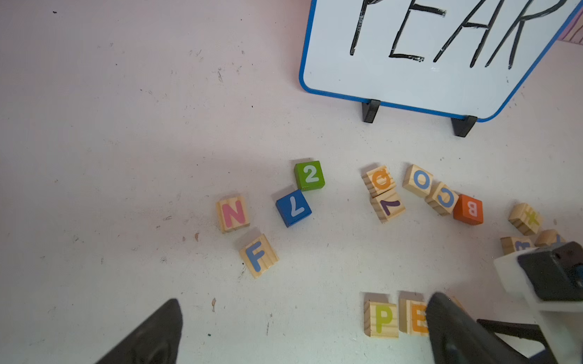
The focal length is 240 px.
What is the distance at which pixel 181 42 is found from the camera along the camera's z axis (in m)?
0.320

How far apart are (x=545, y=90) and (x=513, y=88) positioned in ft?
0.699

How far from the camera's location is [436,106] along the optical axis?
326 mm

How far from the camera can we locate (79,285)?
212 millimetres

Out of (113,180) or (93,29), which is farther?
(93,29)

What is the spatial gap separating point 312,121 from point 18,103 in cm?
32.7

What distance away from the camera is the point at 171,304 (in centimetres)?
9.4

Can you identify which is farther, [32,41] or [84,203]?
[32,41]

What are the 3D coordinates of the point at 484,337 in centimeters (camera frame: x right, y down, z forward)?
(5.6, 4.3, 6.9)

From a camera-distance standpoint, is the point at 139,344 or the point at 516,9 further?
the point at 516,9

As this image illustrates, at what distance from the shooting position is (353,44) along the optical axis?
0.899ft

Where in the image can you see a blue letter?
(518,245)

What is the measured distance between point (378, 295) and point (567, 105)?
1.693 ft

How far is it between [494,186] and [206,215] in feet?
1.279

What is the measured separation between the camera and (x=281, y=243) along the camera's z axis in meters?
0.255

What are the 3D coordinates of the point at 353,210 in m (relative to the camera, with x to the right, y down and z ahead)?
(0.074, 0.032, 0.282)

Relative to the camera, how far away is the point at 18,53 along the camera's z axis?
0.274 meters

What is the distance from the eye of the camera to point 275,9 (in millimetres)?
374
